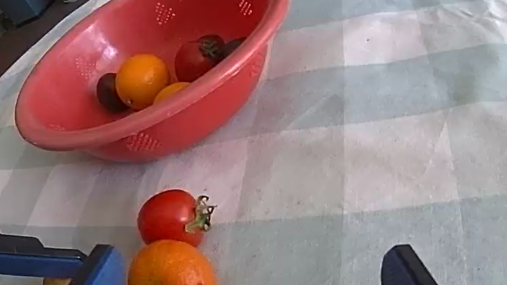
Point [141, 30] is 1in above the table.
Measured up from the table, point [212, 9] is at 1in.
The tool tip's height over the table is 2in.
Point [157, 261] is 1in above the table.
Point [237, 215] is 0in above the table.
